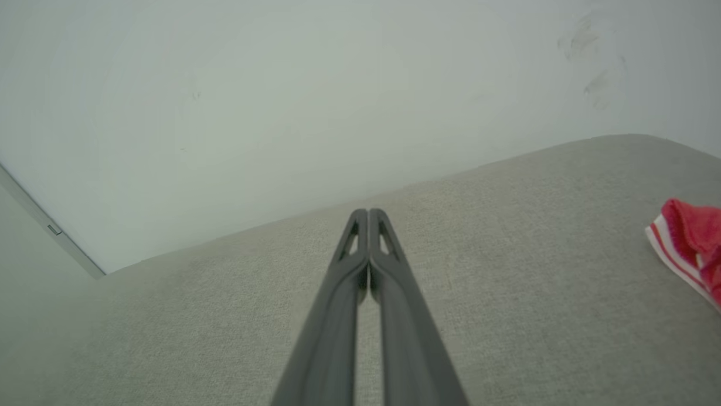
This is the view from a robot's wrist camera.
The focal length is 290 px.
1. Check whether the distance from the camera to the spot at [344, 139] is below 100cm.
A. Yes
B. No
A.
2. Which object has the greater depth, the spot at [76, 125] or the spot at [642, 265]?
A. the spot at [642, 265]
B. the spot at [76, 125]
B.
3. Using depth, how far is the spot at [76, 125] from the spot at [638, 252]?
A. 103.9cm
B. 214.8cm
A.
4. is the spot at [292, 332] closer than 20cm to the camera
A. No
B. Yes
A.
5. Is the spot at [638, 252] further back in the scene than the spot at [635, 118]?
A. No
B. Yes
A.
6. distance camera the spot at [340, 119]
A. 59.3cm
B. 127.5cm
A.
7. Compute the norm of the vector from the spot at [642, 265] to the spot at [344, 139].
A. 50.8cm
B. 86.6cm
A.
